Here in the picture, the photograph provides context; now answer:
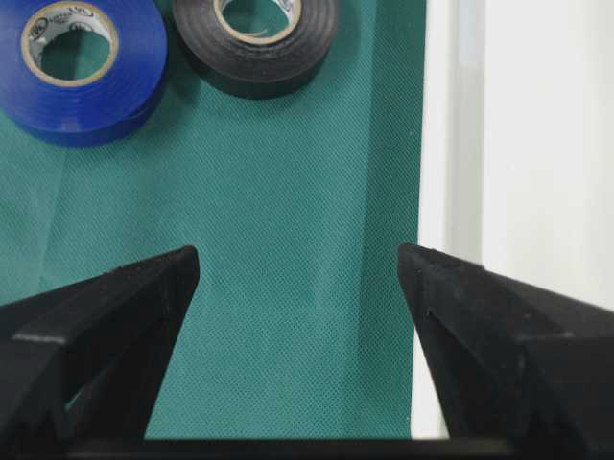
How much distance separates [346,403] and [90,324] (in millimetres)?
171

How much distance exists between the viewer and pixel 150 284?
0.12 m

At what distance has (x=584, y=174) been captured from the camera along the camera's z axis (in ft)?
0.93

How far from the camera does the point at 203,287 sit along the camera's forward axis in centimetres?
25.2

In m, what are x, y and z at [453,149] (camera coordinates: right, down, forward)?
(0.068, -0.041, 0.281)

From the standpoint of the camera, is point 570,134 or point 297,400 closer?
point 297,400

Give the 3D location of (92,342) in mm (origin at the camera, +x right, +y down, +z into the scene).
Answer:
(-33, 16, 98)

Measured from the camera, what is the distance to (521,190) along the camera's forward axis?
27.7 cm

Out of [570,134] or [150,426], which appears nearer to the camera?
[150,426]

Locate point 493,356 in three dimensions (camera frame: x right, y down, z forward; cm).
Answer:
(2.9, 1.8, 9.6)

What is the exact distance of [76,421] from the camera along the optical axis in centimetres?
11.8

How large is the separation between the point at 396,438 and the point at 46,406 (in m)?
0.19

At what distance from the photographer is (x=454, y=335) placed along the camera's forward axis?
0.382 ft

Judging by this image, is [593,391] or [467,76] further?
[467,76]

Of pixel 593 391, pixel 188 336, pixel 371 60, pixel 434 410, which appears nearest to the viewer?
pixel 593 391

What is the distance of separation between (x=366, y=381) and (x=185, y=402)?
73mm

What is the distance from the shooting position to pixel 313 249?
0.856ft

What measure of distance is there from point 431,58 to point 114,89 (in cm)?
12.2

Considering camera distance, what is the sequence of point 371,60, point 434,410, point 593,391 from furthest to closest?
point 371,60, point 434,410, point 593,391

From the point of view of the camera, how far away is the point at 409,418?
0.25 meters

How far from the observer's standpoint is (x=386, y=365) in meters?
0.26

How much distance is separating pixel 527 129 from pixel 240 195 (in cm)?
13.3

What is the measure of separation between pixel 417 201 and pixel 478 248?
33 mm
